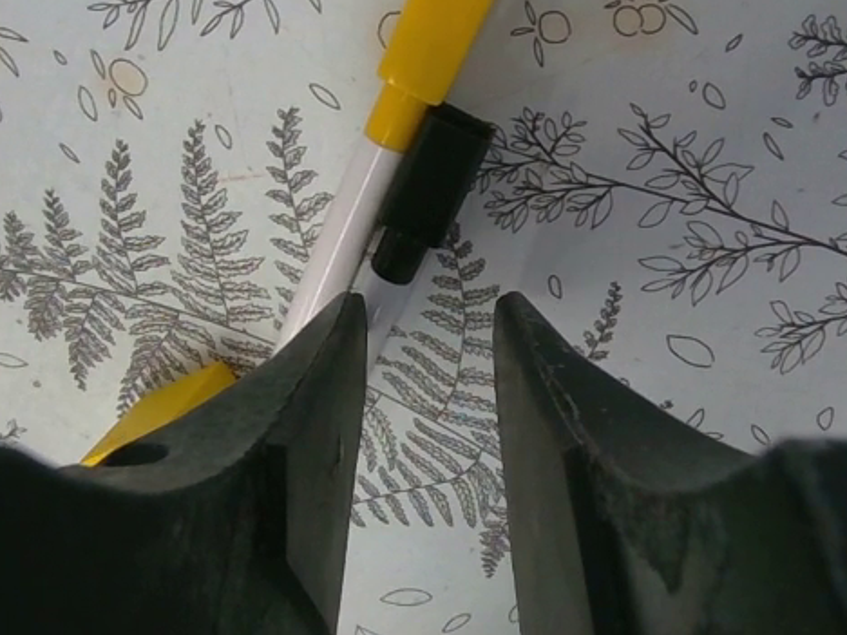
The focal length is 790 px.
Input: Across, is the black cap seen at (438, 167) bigger than 3 centimetres?
Output: No.
Input: How long is the black cap seen at (438, 167), measured along its longest visible side, in cm? Round it.
Output: 4 centimetres.
Input: How far from the camera would you say the black cap seen at (438, 167) is, in cm? Round it.
Output: 14 centimetres.
